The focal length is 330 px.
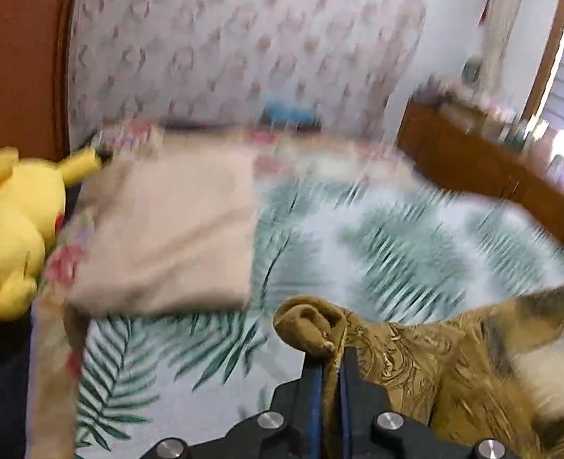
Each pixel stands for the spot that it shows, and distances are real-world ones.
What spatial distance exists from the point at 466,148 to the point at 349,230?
1722 mm

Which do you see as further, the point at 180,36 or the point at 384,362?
the point at 180,36

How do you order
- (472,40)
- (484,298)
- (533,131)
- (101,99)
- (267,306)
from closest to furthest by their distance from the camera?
(267,306)
(484,298)
(533,131)
(101,99)
(472,40)

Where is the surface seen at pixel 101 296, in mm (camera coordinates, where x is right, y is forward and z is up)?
(-140, 218, -45)

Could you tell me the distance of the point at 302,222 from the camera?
1.195 feet

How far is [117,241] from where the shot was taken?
256 millimetres

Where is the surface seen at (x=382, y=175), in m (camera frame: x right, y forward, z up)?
(0.418, 1.334, 0.235)

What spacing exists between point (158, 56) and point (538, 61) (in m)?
2.39

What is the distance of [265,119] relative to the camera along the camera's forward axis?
2058 mm

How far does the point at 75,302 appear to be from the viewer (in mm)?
216

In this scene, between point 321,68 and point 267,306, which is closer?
point 267,306

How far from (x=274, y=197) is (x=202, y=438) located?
294mm

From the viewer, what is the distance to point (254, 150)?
1.30 meters

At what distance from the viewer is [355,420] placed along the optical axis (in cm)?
7.2

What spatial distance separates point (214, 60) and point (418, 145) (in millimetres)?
1489

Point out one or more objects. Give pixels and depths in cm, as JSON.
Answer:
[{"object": "mustard-gold patterned garment", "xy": [495, 360], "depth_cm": 14.5}, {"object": "palm-leaf bed cover", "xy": [389, 249], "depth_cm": 34.9}, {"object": "folded beige cloth", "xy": [167, 232], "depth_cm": 26.9}]

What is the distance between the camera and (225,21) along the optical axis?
1.69 m

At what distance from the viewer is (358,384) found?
86 mm
